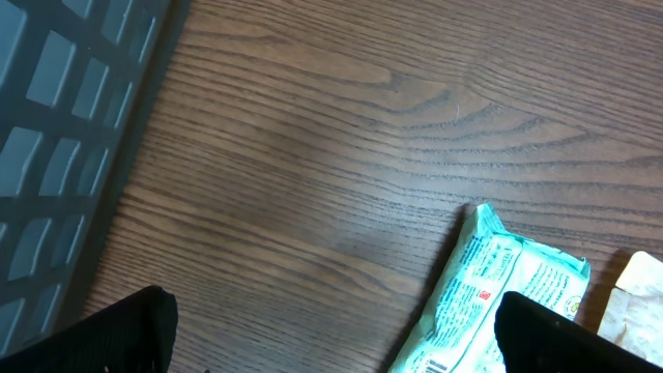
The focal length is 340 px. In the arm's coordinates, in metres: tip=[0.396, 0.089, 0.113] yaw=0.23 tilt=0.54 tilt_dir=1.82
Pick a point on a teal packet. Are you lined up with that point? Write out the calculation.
Teal packet: at (500, 263)
Where the gripper would land: (333, 256)
Offset right in the image ≈ 0.090 m
Offset up in the image ≈ 0.000 m
Image right, in the arm's axes = (cos(yaw), sin(yaw)) = (cos(0.23), sin(0.23)) = (0.974, 0.228)
Image up, in the arm's axes = (-sin(yaw), cos(yaw)) = (-0.228, 0.974)
Move = offset right × image right + offset up × image up = 0.090 × (0.974, 0.228) + 0.000 × (-0.228, 0.974) = (0.088, 0.021) m
Goal = tip + move = (0.396, 0.089) + (0.088, 0.021) = (0.484, 0.110) m
Length of the move = √(0.088² + 0.021²) = 0.090 m
Lined up (within 0.02 m)? 0.090 ≥ 0.02, so no
